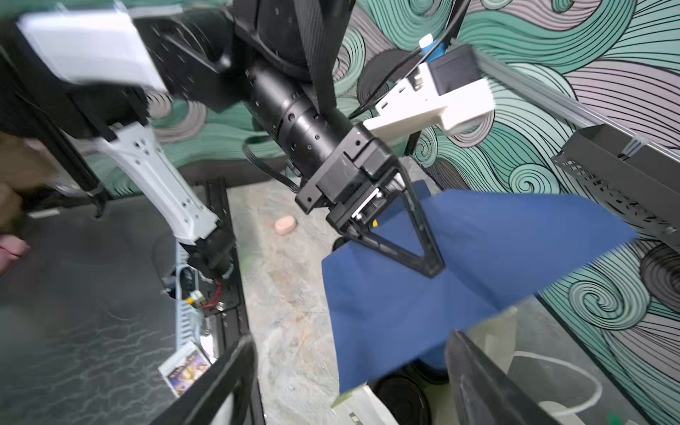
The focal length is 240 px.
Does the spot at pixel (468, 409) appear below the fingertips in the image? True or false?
true
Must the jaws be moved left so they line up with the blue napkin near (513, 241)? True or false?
false
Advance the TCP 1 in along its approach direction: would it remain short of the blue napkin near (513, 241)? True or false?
true
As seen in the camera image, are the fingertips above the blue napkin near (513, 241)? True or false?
false
